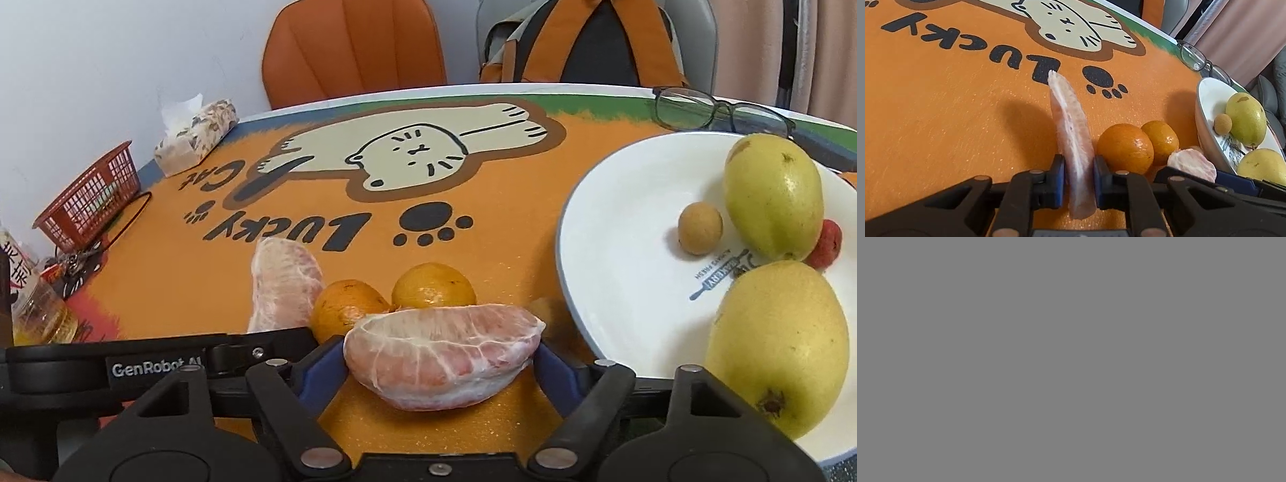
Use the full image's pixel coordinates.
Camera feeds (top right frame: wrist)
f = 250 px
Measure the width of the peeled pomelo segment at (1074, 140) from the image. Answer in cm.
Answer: 1.9 cm.
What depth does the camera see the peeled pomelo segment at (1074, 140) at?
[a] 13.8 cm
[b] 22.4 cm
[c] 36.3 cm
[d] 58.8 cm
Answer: a
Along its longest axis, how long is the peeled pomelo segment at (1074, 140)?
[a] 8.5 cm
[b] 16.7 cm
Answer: a
